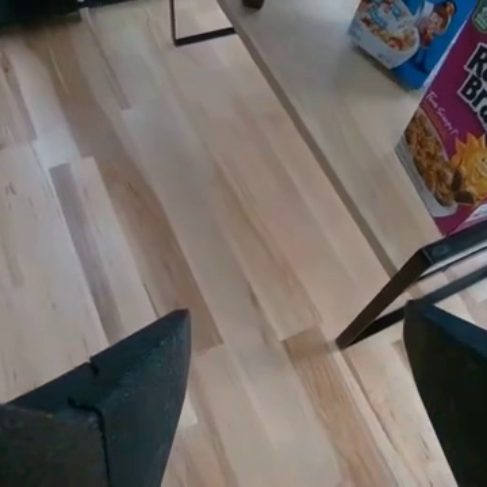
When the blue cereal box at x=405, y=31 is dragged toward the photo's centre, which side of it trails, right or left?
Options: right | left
right
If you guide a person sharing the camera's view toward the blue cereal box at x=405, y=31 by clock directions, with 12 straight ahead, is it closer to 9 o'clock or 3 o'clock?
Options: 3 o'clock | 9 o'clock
3 o'clock
